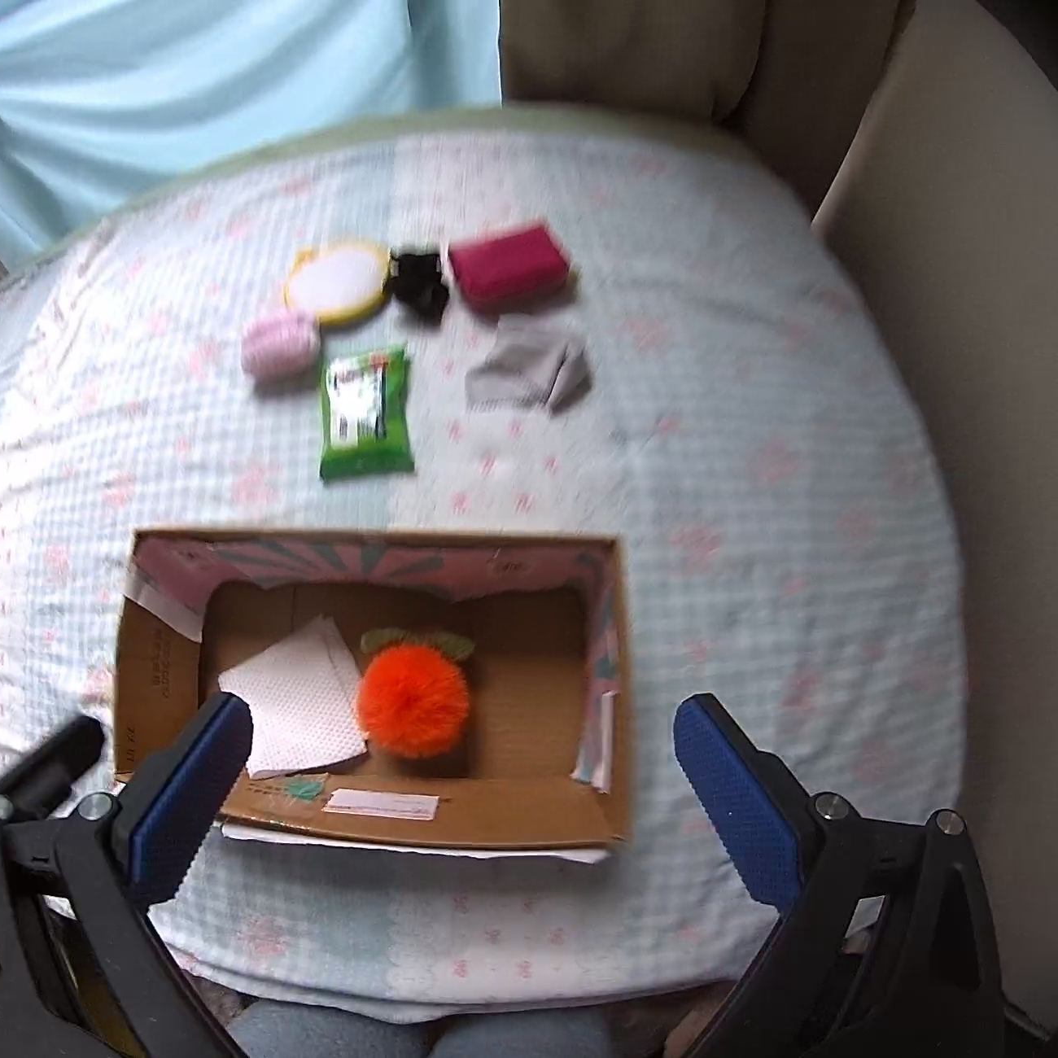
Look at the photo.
Q: If the green wipes pack located at 361,395 slid sideways at a constant speed, which way, right or left, would get it out of the photo later?
(1) left
(2) right
A: 2
Q: After mirroring the image left-to-right, which would appear higher, the pink plush located at 280,343 or the orange pom-pom located at 411,703?
(1) the pink plush
(2) the orange pom-pom
A: 1
